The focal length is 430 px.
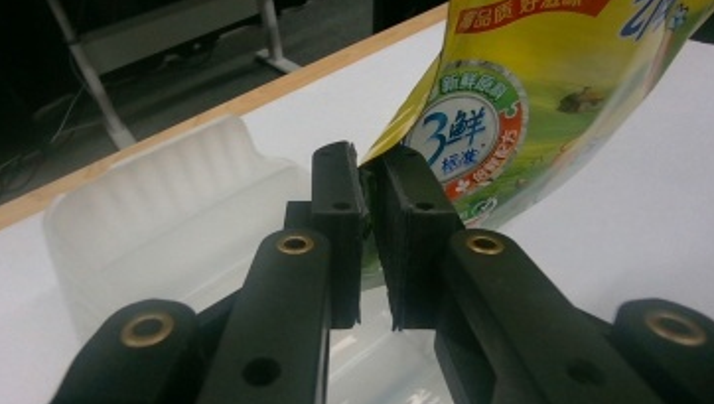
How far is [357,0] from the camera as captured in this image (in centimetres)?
246.9

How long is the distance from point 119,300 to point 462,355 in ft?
0.729

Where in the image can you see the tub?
[164, 200]

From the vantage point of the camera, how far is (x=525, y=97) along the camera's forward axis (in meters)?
0.102

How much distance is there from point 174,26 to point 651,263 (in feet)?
5.618

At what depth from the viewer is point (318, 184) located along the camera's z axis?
0.310 ft

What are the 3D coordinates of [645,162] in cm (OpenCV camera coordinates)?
(23.4, -3.2, 35.6)

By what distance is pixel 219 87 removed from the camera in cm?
181.4

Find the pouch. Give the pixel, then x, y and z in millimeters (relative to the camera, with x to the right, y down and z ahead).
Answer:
(549, 83), at (45, -28, 102)

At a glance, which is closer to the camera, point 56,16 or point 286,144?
point 286,144

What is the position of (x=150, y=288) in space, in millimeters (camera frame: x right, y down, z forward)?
(-124, 52, 252)

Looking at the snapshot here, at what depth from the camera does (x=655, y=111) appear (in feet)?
1.344

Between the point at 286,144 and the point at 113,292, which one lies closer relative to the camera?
the point at 113,292

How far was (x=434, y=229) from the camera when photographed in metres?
0.080

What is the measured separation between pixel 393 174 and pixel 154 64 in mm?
2149

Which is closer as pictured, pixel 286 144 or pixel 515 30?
pixel 515 30

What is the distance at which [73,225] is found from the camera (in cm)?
22.6

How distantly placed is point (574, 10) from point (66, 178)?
0.461m

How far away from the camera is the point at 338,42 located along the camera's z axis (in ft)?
6.740
